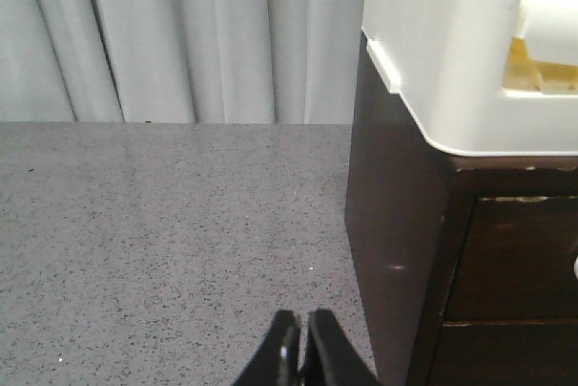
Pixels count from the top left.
Taken left-right from the claw, the drawer at (525, 243) is located 10 cm right.
The axial distance from the jaws to the drawer at (525, 243) is 10 cm.
